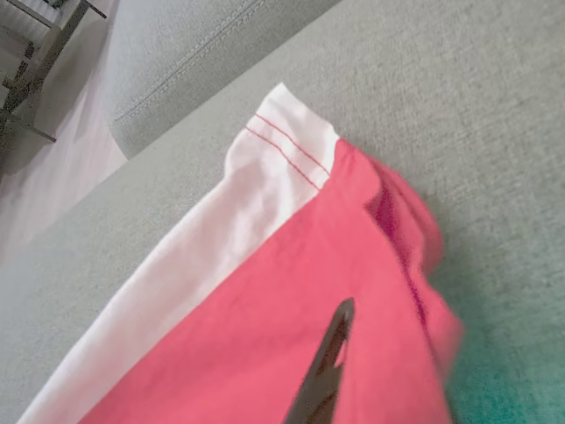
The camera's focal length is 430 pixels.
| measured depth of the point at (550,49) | 0.11 m |
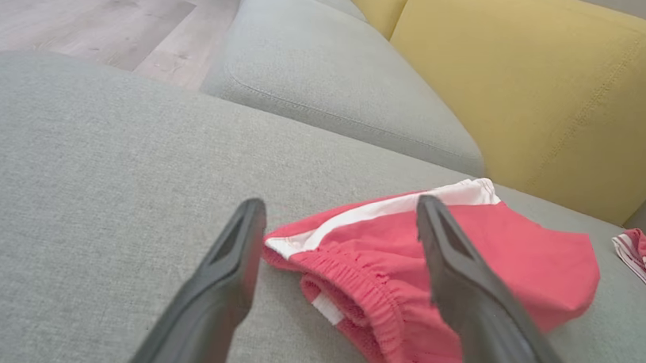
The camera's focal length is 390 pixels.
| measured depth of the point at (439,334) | 0.20 m |
